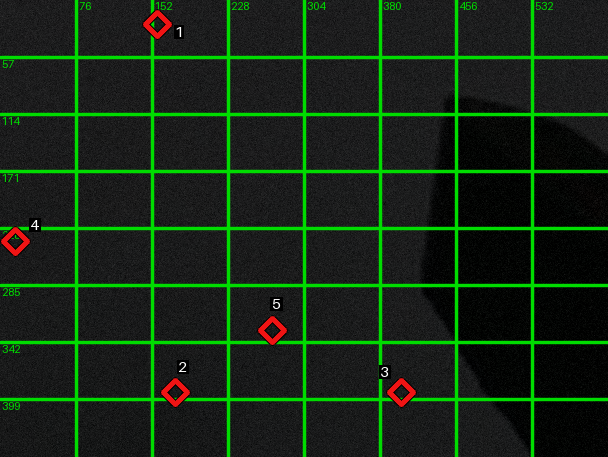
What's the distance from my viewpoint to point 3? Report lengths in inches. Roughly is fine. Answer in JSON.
{"value_in": 7}

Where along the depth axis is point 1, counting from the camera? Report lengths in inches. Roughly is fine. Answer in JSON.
{"value_in": 7}

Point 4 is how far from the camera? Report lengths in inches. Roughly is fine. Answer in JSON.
{"value_in": 6}

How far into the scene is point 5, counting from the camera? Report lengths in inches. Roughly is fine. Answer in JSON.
{"value_in": 6}

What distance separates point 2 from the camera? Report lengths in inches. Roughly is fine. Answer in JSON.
{"value_in": 6}

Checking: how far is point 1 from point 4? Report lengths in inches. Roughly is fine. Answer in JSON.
{"value_in": 2}

